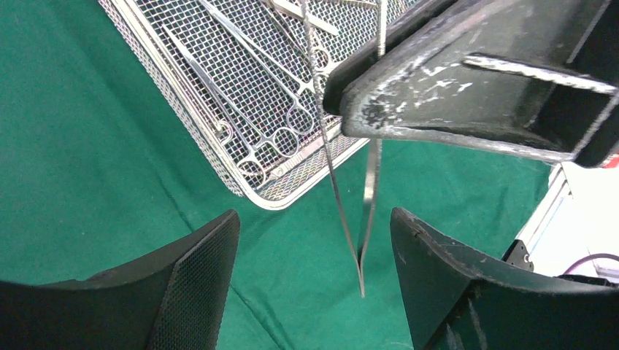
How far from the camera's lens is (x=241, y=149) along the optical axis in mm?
296

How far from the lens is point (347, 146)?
0.934 feet

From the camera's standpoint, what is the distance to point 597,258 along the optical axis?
65.1 cm

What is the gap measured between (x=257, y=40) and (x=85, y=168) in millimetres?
185

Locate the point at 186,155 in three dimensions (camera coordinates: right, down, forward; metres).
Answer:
(-0.111, -0.017, 0.271)

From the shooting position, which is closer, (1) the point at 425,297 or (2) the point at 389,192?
(1) the point at 425,297

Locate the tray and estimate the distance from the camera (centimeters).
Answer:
(241, 186), 22.6 centimeters

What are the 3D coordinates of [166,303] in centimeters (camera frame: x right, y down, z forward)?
(-3.6, 3.1, 7.6)

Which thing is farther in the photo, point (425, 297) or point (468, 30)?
point (425, 297)

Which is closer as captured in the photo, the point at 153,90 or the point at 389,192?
the point at 153,90

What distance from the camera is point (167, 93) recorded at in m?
0.24

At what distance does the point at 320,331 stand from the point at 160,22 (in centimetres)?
33.0

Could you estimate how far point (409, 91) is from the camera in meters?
0.08

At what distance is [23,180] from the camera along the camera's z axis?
21.7 centimetres

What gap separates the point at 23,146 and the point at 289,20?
249 millimetres

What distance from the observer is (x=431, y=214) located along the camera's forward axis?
1.398ft

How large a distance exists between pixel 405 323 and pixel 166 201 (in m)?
0.32

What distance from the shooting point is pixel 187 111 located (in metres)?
0.21
